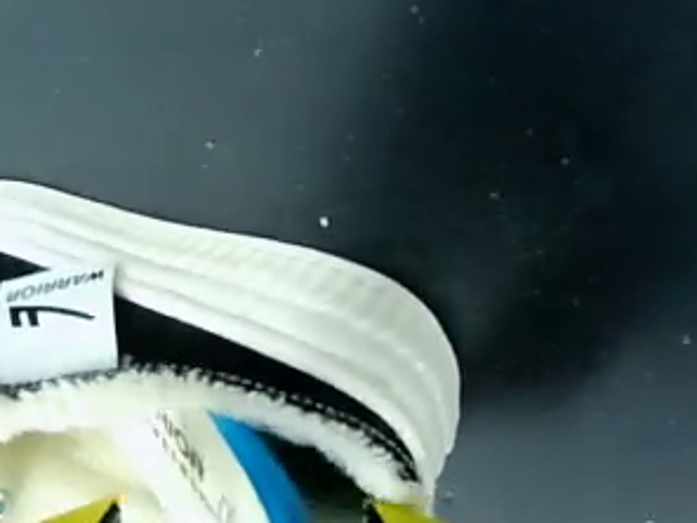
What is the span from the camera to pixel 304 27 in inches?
3.94

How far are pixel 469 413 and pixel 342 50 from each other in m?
0.10

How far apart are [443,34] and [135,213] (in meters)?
0.10

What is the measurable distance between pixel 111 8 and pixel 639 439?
0.19 m

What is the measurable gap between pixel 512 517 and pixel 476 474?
2.6 centimetres

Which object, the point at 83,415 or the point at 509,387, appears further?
the point at 509,387

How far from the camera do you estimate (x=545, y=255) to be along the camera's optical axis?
10.8cm

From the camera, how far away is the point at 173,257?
0.12 metres

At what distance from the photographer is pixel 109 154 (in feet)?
0.45

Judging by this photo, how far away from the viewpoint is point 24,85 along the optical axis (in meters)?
0.13

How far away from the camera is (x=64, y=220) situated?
13.6 cm

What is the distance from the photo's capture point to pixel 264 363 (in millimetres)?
100

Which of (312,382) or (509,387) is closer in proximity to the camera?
(312,382)

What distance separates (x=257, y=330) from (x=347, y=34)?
67mm

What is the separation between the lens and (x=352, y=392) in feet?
0.33

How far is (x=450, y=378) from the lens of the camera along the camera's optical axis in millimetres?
124

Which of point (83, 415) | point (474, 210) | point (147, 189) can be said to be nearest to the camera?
point (83, 415)

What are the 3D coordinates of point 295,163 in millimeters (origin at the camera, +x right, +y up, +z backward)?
(-12, 24, -118)

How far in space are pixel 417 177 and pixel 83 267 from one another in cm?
8.6

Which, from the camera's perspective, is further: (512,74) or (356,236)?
(356,236)

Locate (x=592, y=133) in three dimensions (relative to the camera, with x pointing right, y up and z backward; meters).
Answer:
(0.051, 0.027, -0.091)

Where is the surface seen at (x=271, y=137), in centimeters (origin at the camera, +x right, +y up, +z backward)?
(-1.8, 3.0, -11.7)

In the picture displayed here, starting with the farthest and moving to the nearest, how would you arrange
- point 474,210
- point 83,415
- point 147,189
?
point 147,189
point 474,210
point 83,415
